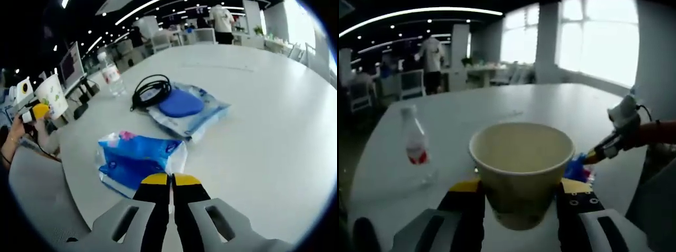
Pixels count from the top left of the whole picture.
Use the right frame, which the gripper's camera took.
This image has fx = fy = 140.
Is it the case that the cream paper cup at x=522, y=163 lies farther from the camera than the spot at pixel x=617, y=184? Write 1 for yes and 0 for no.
0
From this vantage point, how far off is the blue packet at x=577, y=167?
29cm
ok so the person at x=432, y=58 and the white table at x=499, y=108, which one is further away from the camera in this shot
the person
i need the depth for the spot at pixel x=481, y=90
106cm
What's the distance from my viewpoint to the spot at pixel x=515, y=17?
334cm
